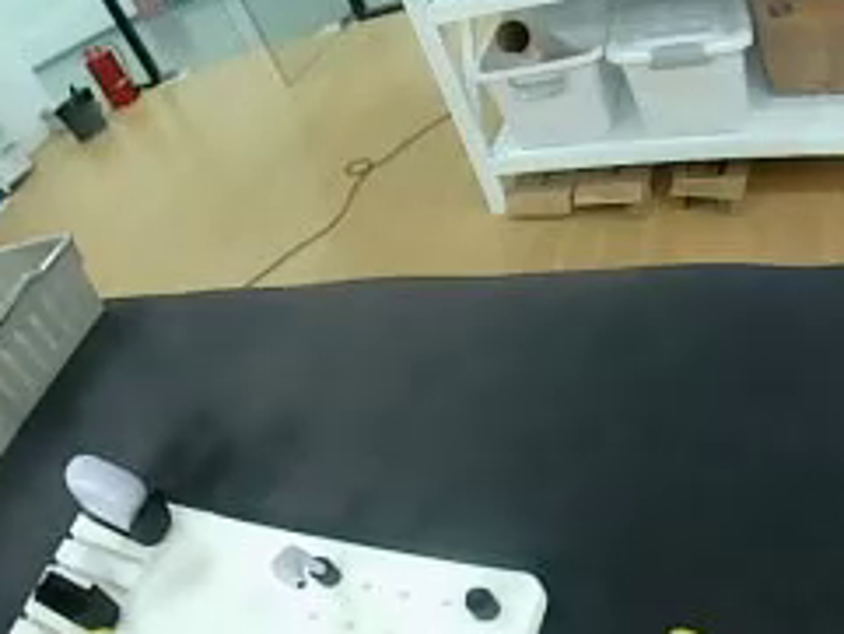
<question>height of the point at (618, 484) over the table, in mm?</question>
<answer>0 millimeters</answer>
